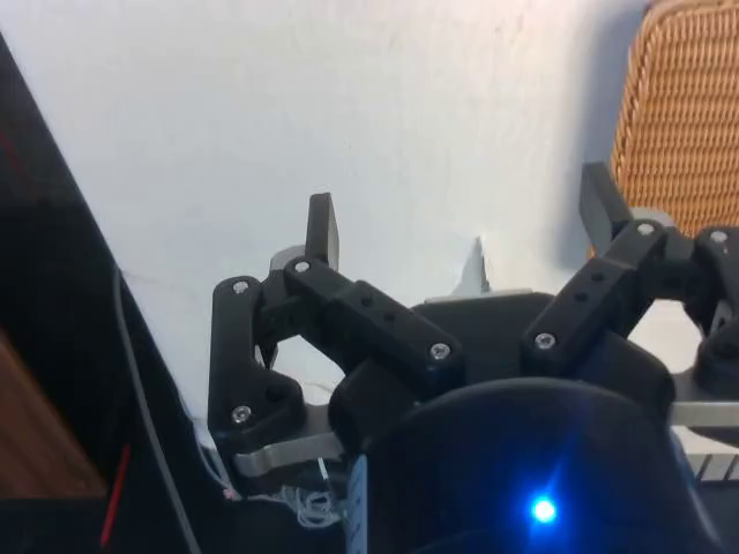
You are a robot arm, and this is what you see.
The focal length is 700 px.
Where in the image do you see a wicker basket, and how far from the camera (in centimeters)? (681, 126), 58.9 cm
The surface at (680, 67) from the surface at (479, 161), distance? 17.5 cm
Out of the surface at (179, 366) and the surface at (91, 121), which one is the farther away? the surface at (179, 366)
